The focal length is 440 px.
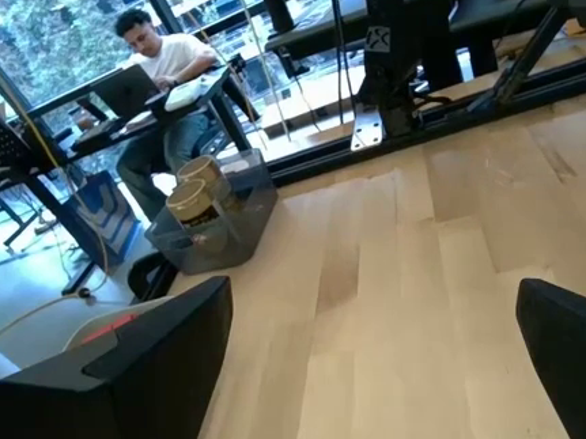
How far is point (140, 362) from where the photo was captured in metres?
0.07

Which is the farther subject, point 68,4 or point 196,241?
point 68,4

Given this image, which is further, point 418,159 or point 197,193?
point 418,159

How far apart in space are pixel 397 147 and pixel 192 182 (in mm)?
312

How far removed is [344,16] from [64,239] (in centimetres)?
331.5

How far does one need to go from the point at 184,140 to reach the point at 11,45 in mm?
2081

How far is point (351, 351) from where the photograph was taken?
41.0 cm

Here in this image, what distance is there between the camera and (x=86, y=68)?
3582 mm

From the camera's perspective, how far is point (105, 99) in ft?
7.88

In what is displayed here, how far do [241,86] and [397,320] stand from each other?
228.6cm

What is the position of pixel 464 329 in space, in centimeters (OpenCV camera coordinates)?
(14.9, 9.6, 37.3)

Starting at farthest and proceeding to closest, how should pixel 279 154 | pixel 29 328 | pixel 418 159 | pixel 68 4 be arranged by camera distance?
pixel 68 4
pixel 29 328
pixel 279 154
pixel 418 159

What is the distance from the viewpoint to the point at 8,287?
10.954 feet

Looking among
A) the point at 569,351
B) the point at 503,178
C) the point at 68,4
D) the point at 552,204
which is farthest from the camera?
the point at 68,4

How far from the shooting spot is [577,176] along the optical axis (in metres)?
0.46

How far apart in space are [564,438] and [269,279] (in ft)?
1.17

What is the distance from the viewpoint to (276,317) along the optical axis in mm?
493

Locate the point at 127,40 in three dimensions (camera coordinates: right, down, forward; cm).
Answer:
(-93.4, -101.5, 254.5)

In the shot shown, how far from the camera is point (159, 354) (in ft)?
0.24

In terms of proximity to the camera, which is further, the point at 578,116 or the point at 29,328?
the point at 29,328

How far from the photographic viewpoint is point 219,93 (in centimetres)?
220.6

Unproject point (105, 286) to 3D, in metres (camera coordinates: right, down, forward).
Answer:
(-1.122, 0.400, 2.713)

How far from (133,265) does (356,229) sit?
0.34m
